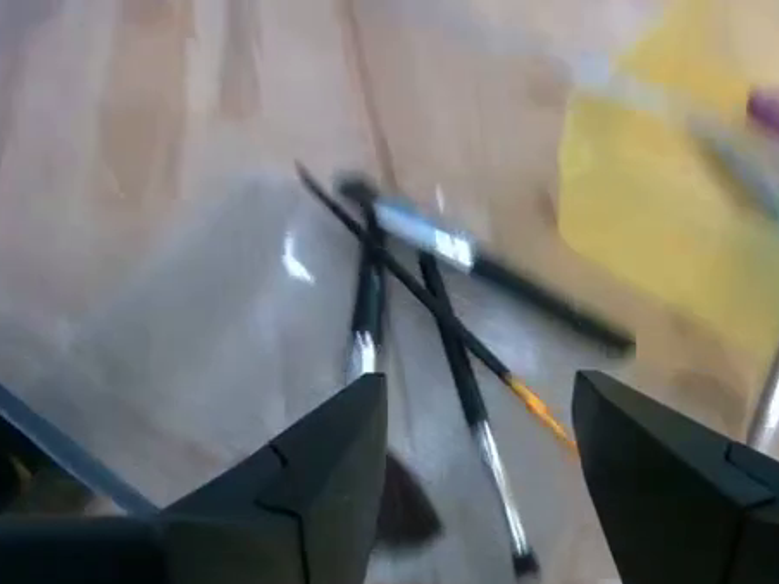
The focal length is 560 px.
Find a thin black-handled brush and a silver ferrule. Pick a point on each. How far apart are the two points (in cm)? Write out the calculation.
Thin black-handled brush: at (524, 565), depth ~ 18.8 cm
Silver ferrule: at (405, 224), depth ~ 25.8 cm
Gap in the image plane ~ 13.2 cm
Depth gap = 25.8 - 18.8 = 7.0 cm
Distance = sqrt(gap in the image plane**2 + depth gap**2) = sqrt(13.2**2 + 7.0**2) = 14.9 cm
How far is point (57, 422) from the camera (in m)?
0.208
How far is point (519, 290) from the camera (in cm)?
24.1
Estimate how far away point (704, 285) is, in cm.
22.3
